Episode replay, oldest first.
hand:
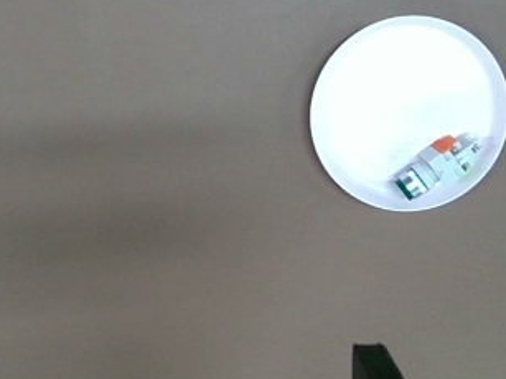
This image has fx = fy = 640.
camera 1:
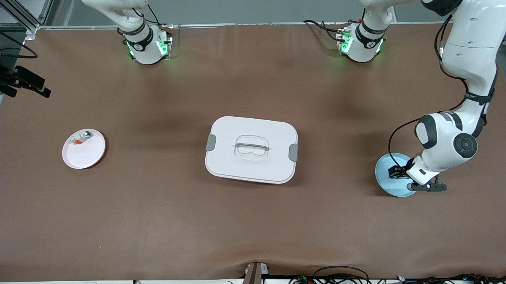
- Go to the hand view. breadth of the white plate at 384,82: 18.6 cm.
